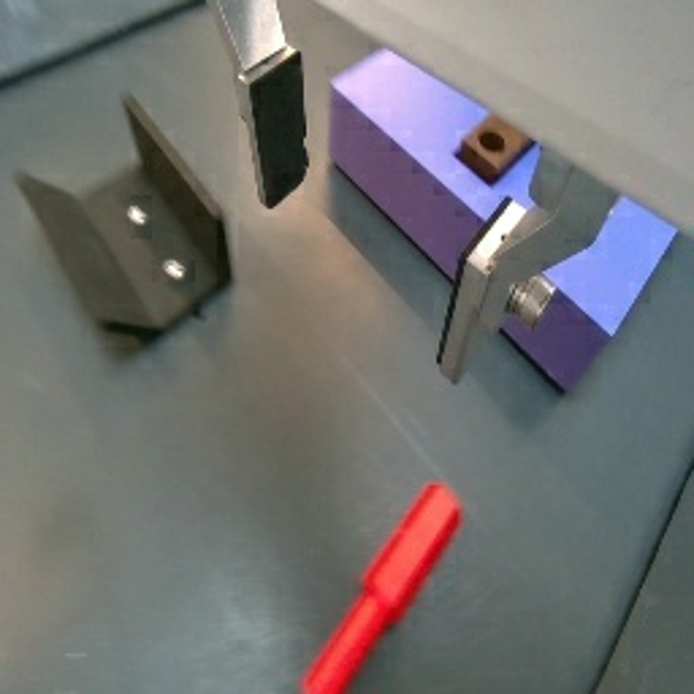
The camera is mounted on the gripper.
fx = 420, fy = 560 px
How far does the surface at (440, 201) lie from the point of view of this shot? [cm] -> From the viewpoint of this photo, the surface at (440, 201) is 29 cm away.
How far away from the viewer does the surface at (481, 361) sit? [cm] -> From the viewpoint of this photo, the surface at (481, 361) is 28 cm away.
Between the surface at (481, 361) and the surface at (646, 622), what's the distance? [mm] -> Measured in 3D, the distance from the surface at (481, 361) to the surface at (646, 622) is 135 mm.
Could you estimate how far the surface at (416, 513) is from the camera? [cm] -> The surface at (416, 513) lies at roughly 22 cm from the camera.
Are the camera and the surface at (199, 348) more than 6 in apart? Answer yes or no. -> Yes
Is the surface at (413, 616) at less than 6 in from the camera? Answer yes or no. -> No
